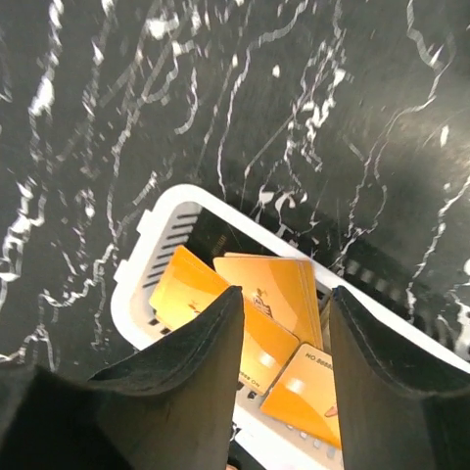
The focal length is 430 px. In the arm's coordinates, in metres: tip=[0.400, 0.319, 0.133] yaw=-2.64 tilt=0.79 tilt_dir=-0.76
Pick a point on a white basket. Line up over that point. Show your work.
White basket: pixel (273, 440)
Going straight down, the gripper lands at: (338, 247)
Error right in the image ≈ -0.029 m
Error up in the image ≈ -0.107 m
Image right, in the arm's axes = (cos(yaw), sin(yaw)) = (cos(-2.64), sin(-2.64)) = (-0.877, -0.481)
Image up, in the arm's axes = (-sin(yaw), cos(yaw)) = (0.481, -0.877)
Move = error right × image right + error up × image up = -0.029 × (-0.877, -0.481) + (-0.107) × (0.481, -0.877) = (-0.026, 0.108) m
Target = tip + move = (0.400, 0.319) + (-0.026, 0.108) = (0.374, 0.427) m
Length of the move = √((-0.026)² + 0.108²) = 0.111 m
Lined up to begin with (within 0.02 m)? 0.111 ≥ 0.02, so no
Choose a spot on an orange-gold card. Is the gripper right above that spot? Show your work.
Orange-gold card: pixel (276, 279)
Going straight down, the gripper lands at: (338, 247)
Error right in the image ≈ -0.026 m
Error up in the image ≈ -0.012 m
Image right, in the arm's axes = (cos(yaw), sin(yaw)) = (cos(-2.64), sin(-2.64)) = (-0.877, -0.481)
Image up, in the arm's axes = (-sin(yaw), cos(yaw)) = (0.481, -0.877)
Move = error right × image right + error up × image up = -0.026 × (-0.877, -0.481) + (-0.012) × (0.481, -0.877) = (0.017, 0.023) m
Target = tip + move = (0.400, 0.319) + (0.017, 0.023) = (0.417, 0.342) m
Length of the move = √(0.017² + 0.023²) = 0.029 m
Lined up (within 0.02 m)? 0.029 ≥ 0.02, so no
